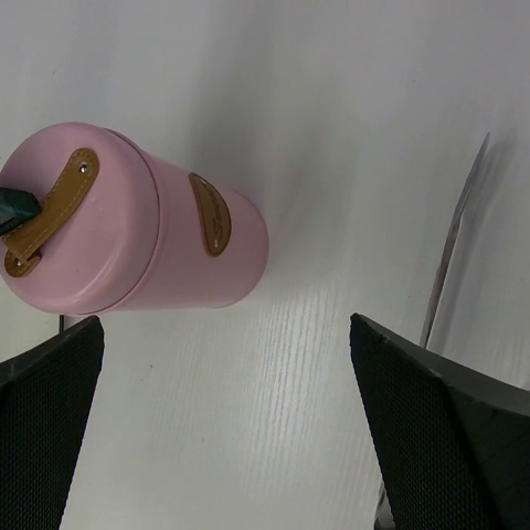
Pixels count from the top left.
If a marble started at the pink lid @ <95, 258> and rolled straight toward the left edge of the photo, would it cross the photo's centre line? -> No
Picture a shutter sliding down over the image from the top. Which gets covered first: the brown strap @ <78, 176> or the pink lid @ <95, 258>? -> The brown strap
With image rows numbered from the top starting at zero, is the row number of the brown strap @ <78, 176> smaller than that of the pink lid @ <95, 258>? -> Yes
